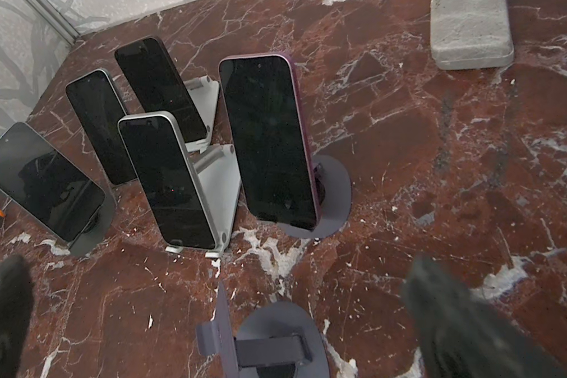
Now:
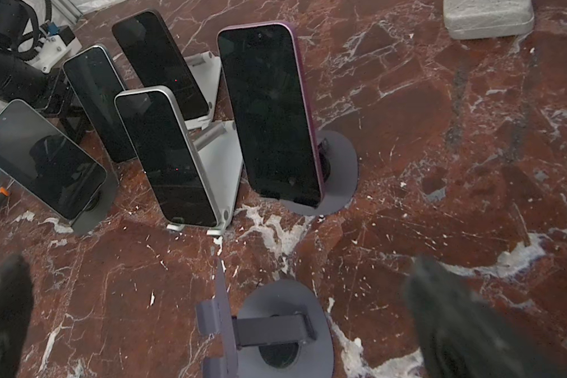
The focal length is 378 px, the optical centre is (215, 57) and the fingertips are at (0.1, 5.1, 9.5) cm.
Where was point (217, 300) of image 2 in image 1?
[217, 321]
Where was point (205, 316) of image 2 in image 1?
[205, 338]
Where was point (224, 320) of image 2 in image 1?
[225, 341]
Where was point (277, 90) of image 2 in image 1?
[275, 117]
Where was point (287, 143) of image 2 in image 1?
[284, 167]
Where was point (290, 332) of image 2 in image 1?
[288, 353]
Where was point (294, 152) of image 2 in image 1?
[291, 176]
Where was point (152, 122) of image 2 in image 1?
[153, 145]
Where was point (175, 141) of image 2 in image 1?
[173, 162]
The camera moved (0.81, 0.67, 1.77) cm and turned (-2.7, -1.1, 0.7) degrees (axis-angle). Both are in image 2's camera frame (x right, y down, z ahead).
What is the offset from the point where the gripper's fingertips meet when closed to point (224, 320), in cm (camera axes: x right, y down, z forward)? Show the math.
Same point in image 1: (225, 341)
Lens distortion: small
With the camera's turn undone = (225, 341) rotated by (2.7, 1.1, -0.7) degrees = (235, 314)
Disparity in x = 235 - 224 = 11 px
Pixels from centre = 235 - 215 = 20 px
Depth = (focal length · move right - pixels from centre · move ahead) / disparity = (378 · 0.81 - 20 · 1.77) / 11 = (306.18 - 35.4) / 11 = 270.78 / 11 = 24.6 cm
Right of the camera ≈ 0.6 cm
Down from the camera ≈ 16.0 cm
From the fingertips = (right, down, depth) - fingertips = (0.6, 16.0, 24.6) - (0.1, 5.1, 9.5) = (0.5, 10.9, 15.1) cm
Between the fingers? no
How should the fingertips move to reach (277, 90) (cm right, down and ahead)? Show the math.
Same point in image 1: (275, 117)
Lens distortion: small
With the camera's turn undone = (275, 117) rotated by (2.7, 1.1, -0.7) degrees = (283, 98)
Disparity in y = 98 - 90 = 8 px, too small to triangulate
Depth by eye ≈ 29.7 cm
Right of the camera ≈ 4.9 cm
Down from the camera ≈ 2.4 cm
From the fingertips = (right, down, depth) - fingertips = (4.9, 2.4, 29.7) - (0.1, 5.1, 9.5) = (4.8, -2.7, 20.2) cm
Between the fingers? no
